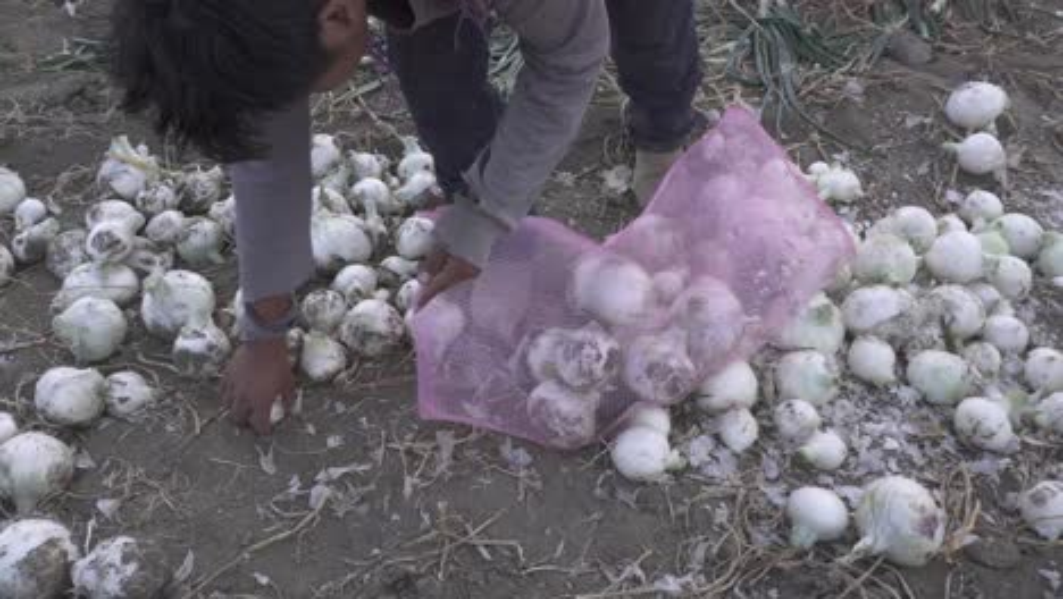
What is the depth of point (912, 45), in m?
2.658
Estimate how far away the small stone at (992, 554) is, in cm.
160.8
